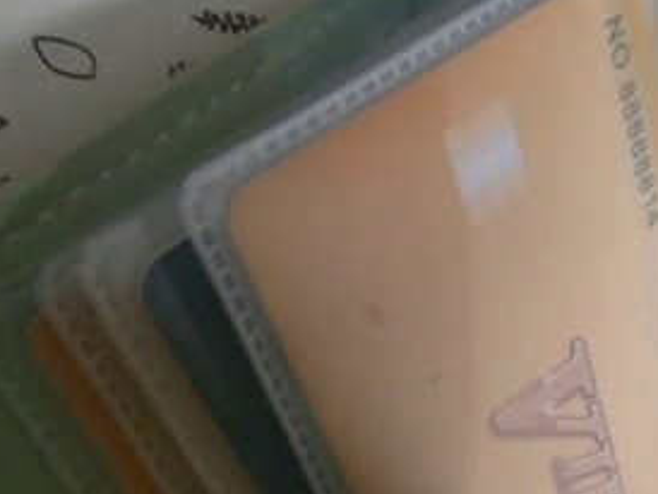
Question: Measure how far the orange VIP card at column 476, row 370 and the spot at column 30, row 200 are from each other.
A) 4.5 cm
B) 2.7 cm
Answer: A

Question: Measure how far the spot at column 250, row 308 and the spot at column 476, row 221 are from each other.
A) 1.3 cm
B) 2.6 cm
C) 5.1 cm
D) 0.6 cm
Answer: B

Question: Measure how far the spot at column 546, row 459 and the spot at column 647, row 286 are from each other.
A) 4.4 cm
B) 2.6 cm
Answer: B

